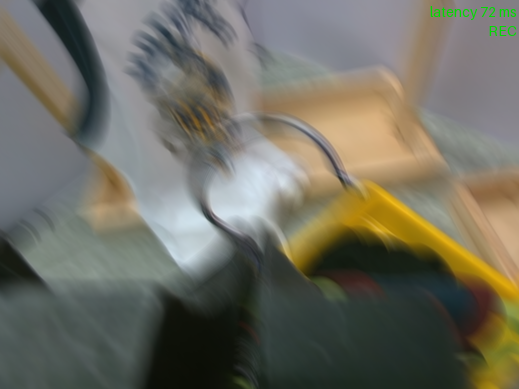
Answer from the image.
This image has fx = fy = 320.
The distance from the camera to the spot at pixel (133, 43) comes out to 0.350 m.
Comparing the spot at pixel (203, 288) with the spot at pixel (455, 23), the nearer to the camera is the spot at pixel (203, 288).
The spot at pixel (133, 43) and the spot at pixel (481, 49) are 0.504 m apart.
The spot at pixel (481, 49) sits 0.488 m from the camera.
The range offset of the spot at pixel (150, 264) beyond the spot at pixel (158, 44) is 0.136 m.
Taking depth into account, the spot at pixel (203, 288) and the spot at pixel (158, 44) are 0.370 m apart.
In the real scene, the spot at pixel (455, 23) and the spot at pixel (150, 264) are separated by 0.610 m, point to point.
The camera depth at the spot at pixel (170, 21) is 0.360 m.
